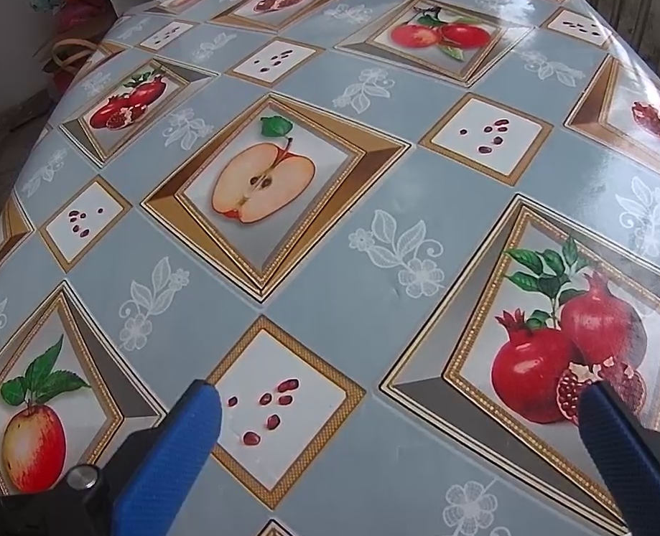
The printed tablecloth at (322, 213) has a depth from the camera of 25.2 cm.
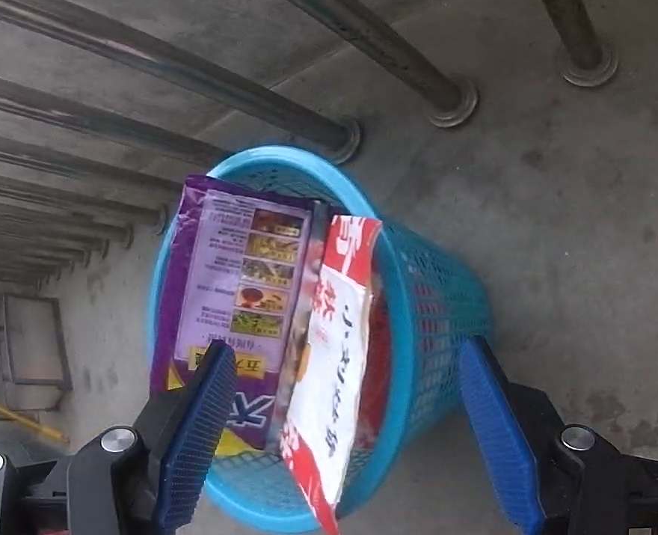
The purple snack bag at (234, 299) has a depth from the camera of 30.8 cm.
